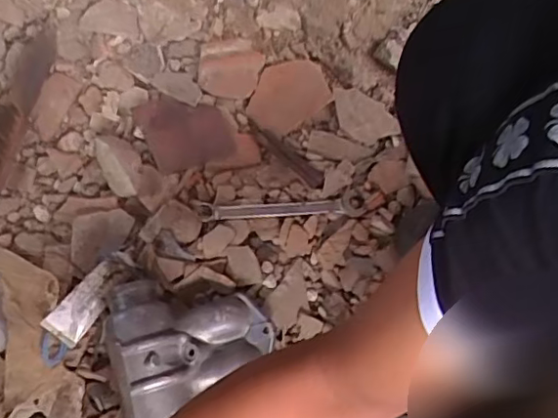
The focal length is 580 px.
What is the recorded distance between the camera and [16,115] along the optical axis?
2.378 feet

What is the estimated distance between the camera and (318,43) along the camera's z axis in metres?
0.78

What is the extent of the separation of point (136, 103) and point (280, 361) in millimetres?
466

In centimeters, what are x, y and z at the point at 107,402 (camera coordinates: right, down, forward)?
(-19.5, 22.1, 65.6)

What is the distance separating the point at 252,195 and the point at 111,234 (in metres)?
0.18

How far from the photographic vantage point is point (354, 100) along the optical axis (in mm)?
762

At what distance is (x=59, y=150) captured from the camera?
2.399ft

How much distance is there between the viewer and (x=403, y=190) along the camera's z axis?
2.396 ft

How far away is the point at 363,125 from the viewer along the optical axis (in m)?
0.75

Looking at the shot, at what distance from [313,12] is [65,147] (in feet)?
1.24

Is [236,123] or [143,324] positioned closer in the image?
[143,324]

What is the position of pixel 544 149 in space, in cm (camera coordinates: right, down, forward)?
(11.2, -2.5, 24.2)

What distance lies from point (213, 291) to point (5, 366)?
246 mm

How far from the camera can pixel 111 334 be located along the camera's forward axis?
60.5 cm

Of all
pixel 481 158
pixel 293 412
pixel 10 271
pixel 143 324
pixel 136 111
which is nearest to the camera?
pixel 481 158

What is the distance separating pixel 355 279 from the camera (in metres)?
0.70

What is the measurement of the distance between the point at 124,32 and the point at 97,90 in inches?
3.32

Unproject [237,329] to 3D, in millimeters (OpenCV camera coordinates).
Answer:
(-46, 135, 641)

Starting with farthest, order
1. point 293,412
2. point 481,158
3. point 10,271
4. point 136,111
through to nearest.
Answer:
point 136,111 > point 10,271 > point 293,412 > point 481,158

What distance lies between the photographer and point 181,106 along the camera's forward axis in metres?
0.73

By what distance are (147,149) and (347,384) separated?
1.496 feet

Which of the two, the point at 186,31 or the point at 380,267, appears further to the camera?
the point at 186,31
